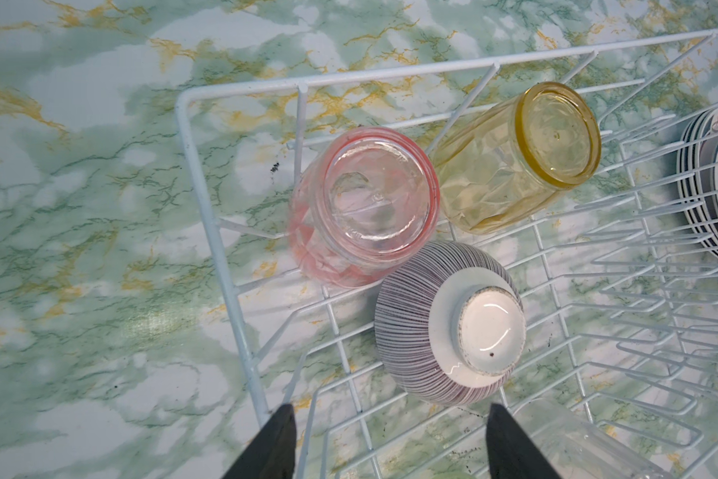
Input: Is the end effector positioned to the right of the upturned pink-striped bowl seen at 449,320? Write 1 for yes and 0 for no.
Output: 0
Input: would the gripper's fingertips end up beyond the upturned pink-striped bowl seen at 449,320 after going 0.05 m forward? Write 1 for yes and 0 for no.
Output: 0
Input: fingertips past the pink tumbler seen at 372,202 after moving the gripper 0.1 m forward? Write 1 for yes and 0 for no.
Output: 1
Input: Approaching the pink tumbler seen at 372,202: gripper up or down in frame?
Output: up
